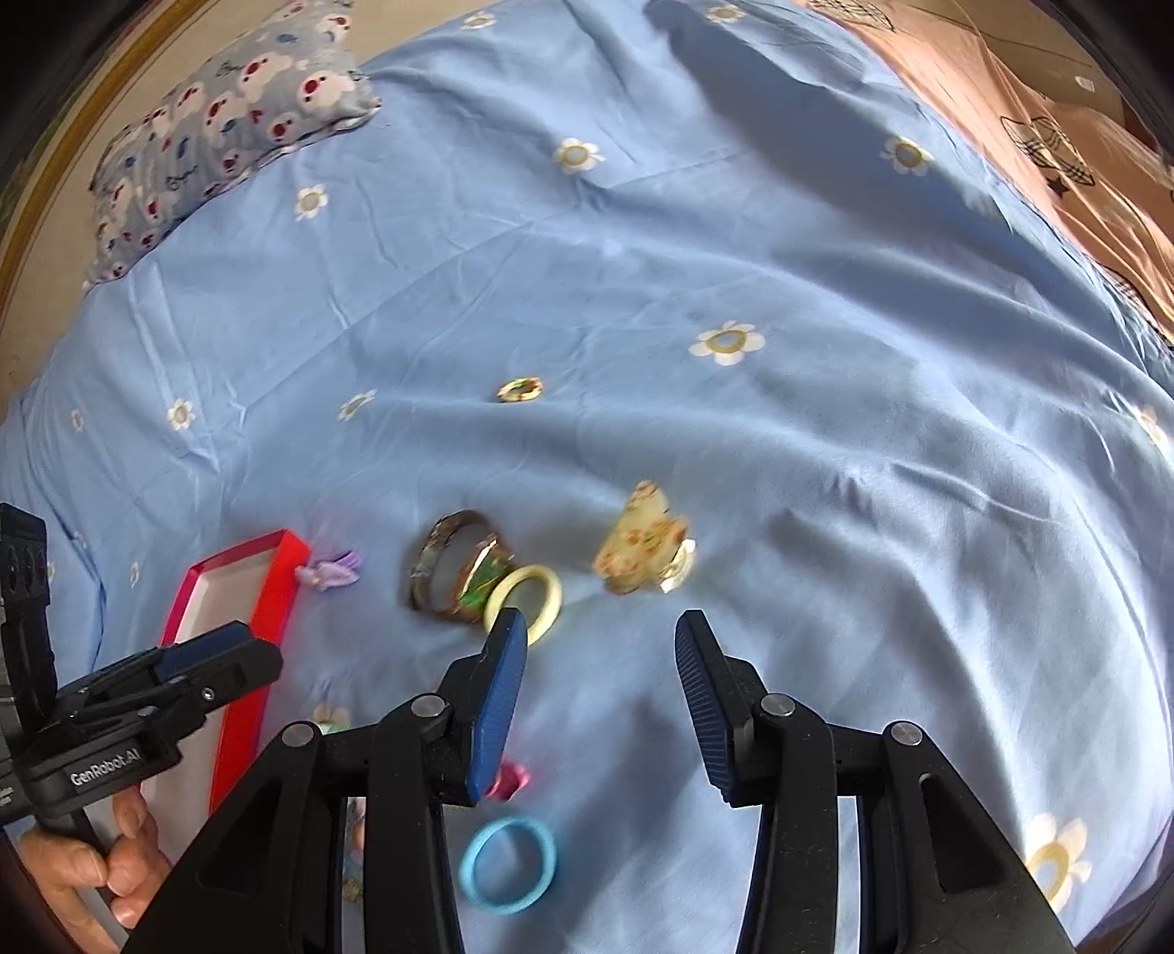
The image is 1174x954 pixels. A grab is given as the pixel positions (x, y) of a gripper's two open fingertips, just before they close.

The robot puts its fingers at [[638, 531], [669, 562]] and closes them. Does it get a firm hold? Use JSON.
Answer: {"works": false, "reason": "too_narrow"}

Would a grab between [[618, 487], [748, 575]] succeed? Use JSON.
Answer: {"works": true}

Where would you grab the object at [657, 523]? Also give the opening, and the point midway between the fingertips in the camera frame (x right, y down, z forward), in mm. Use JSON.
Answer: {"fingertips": [[602, 526], [707, 591]], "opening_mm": 59, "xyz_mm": [21, 21, 178]}

